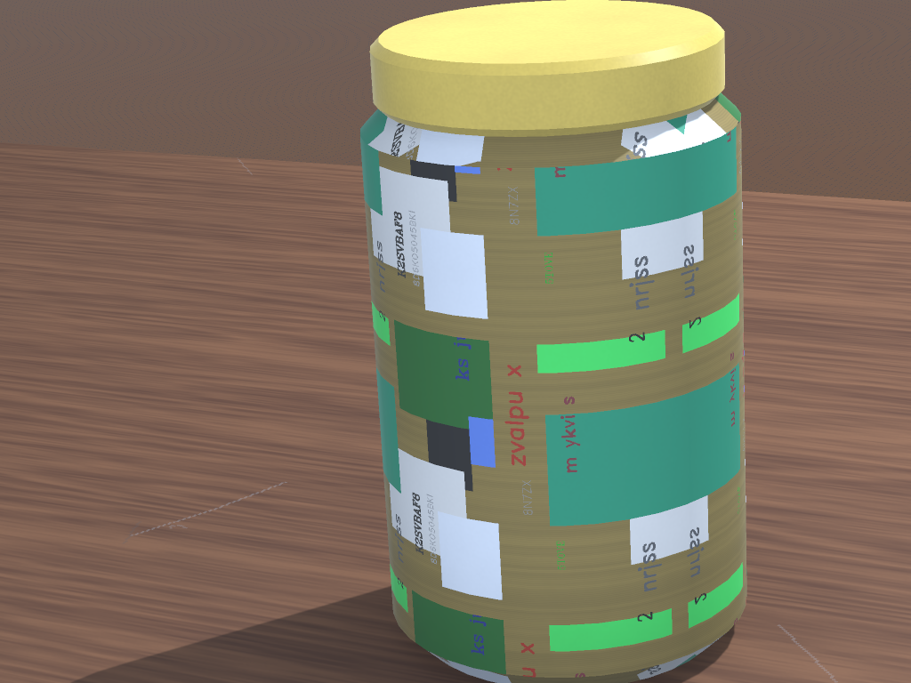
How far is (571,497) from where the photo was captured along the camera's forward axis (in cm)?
45.3

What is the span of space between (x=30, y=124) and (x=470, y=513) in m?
3.714

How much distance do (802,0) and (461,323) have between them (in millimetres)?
4546

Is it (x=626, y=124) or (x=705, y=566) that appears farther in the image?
(x=705, y=566)

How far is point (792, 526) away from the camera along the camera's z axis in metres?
0.550

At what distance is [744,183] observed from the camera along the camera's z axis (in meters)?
3.364

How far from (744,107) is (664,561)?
136.68 inches

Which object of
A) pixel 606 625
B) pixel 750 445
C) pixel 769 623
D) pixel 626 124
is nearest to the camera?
pixel 626 124

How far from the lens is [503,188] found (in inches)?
17.04

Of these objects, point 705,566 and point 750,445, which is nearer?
point 705,566

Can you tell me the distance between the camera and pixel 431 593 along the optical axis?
0.475 meters

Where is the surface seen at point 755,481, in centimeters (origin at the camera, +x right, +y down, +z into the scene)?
(8.0, 3.8, 57.9)

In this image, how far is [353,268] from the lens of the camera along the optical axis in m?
0.791

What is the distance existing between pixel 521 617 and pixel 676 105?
0.114 metres

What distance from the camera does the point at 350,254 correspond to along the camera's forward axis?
0.808 m

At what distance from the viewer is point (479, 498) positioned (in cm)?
45.8

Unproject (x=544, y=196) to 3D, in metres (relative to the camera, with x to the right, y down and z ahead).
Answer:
(0.018, -0.029, 0.432)
